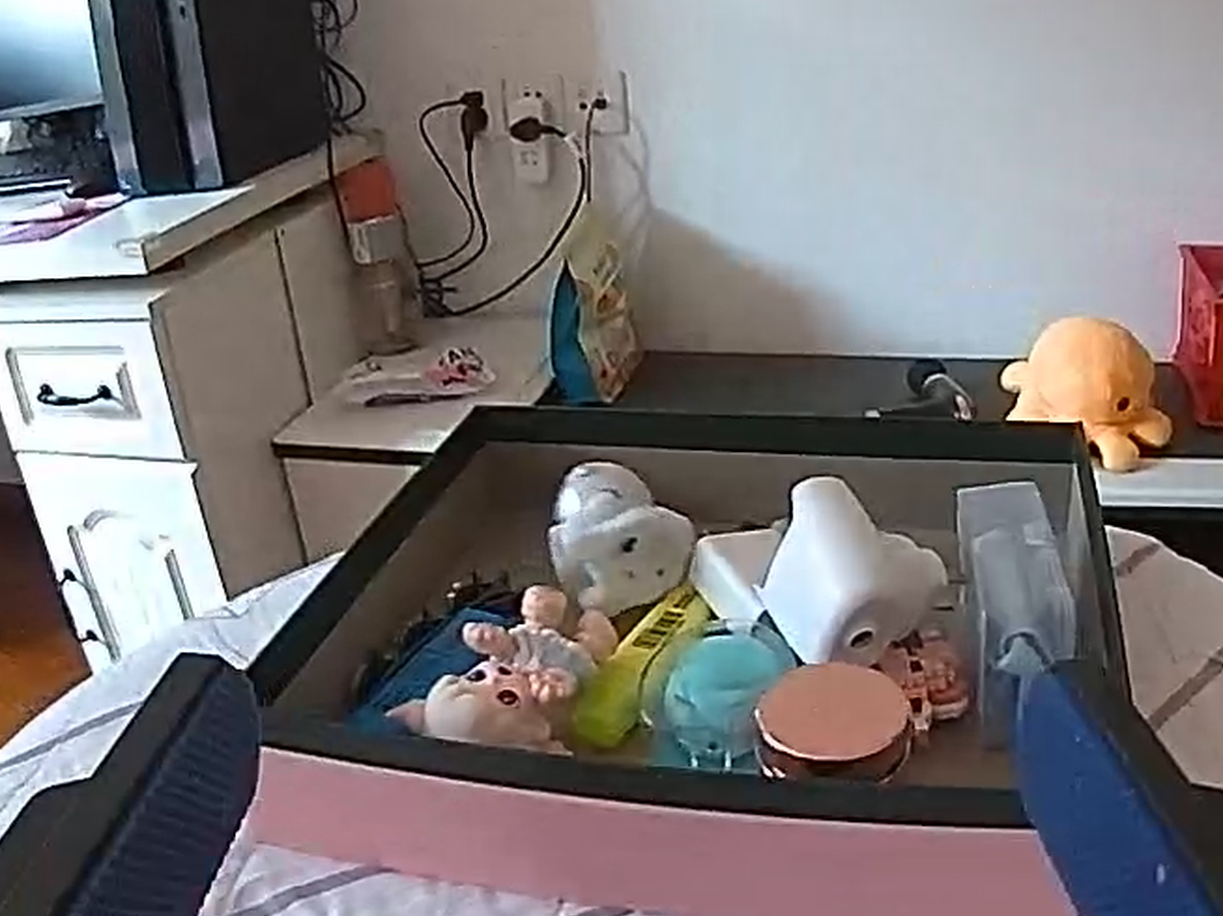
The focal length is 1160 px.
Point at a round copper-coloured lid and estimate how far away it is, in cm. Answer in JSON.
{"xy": [823, 715], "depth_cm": 32.1}
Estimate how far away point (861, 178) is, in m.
1.461
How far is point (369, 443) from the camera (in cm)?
134.2
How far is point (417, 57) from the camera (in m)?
1.553
